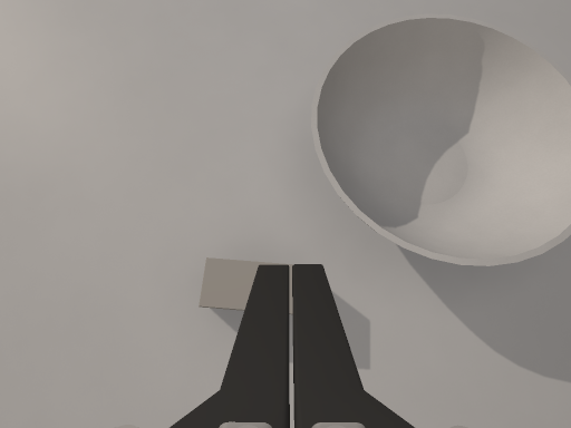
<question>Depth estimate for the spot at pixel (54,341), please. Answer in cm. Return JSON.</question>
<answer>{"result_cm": 16.3}</answer>
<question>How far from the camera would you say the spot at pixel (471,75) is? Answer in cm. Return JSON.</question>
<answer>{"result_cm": 18.9}</answer>
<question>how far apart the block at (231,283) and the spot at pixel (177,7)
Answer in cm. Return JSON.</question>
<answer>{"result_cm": 21.5}</answer>
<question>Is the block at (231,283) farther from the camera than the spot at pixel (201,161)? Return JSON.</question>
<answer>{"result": false}</answer>
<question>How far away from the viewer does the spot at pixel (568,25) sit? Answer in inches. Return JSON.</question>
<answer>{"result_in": 9.1}</answer>
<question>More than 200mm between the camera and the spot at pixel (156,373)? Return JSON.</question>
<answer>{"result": false}</answer>
